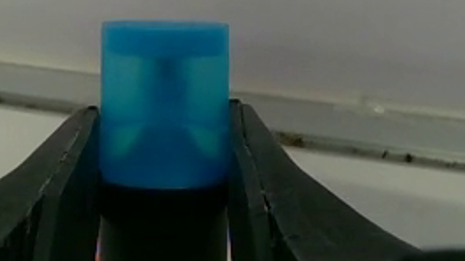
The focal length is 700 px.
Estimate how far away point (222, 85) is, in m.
0.127
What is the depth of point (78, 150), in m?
0.114
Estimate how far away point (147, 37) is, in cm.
12.1
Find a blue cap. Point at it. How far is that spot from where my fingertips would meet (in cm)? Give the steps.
Where the fingertips would meet: at (165, 123), depth ≈ 14.9 cm
Blue cap: at (164, 71), depth ≈ 12.1 cm
Ahead = object depth − fingertip depth = 12.1 − 14.9 = -2.8 cm
Right of the fingertips ≈ 0.1 cm
Down from the fingertips ≈ -1.3 cm
Distance = √(ahead² + right² + down²) = √((-2.8)² + 0.1² + (-1.3)²) = 3.1 cm
